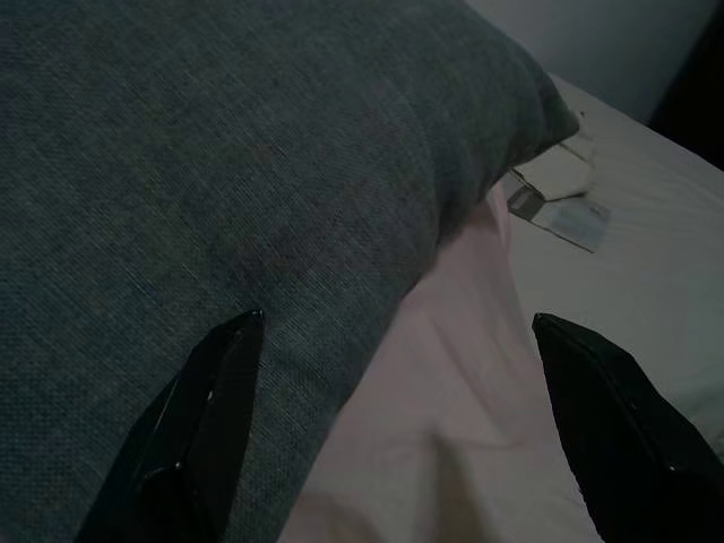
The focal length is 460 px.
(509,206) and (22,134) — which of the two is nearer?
(22,134)

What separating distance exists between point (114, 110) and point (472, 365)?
163mm

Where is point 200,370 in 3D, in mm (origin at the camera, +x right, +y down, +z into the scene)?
(-29, 20, 82)

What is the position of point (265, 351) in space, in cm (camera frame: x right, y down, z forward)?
(-2.5, 2.2, 11.6)

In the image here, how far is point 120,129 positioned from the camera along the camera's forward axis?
10.3cm

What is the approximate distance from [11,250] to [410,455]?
13.3 centimetres

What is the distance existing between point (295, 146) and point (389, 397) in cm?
9.9

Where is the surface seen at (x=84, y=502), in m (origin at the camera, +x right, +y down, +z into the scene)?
(-0.052, 0.045, 0.085)

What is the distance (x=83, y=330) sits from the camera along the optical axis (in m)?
0.09

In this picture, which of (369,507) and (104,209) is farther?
(369,507)

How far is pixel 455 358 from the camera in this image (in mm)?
195

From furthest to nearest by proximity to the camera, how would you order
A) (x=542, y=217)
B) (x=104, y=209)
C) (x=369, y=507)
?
(x=542, y=217)
(x=369, y=507)
(x=104, y=209)

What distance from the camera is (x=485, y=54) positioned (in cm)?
19.2

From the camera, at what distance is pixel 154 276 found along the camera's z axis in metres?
0.10

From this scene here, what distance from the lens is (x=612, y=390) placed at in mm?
80

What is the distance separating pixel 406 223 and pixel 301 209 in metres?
0.04

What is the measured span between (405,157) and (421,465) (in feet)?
0.35

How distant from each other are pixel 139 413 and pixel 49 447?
0.053ft

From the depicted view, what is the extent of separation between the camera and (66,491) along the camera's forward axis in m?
0.08

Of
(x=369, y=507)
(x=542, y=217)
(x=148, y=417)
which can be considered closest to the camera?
(x=148, y=417)

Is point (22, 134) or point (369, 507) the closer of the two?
point (22, 134)

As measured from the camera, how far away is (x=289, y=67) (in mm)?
129

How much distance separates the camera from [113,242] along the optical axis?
0.322ft
